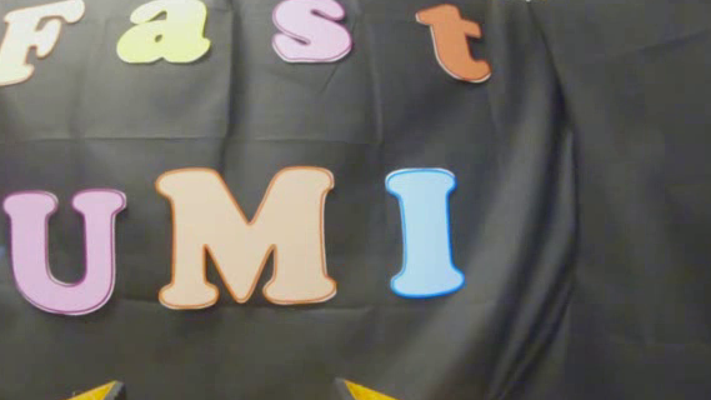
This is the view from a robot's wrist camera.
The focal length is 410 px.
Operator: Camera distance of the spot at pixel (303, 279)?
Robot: about 77.1 cm
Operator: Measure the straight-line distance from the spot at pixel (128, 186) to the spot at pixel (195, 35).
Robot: about 41.4 cm
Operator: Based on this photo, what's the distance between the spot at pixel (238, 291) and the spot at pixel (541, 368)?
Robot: about 78.7 cm
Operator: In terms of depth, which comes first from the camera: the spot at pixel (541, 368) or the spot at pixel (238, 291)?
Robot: the spot at pixel (238, 291)
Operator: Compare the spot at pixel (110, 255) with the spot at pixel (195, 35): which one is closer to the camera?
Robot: the spot at pixel (110, 255)
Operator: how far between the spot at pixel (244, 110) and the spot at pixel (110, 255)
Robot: about 43.0 cm
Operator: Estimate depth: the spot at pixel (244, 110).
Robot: about 79.3 cm
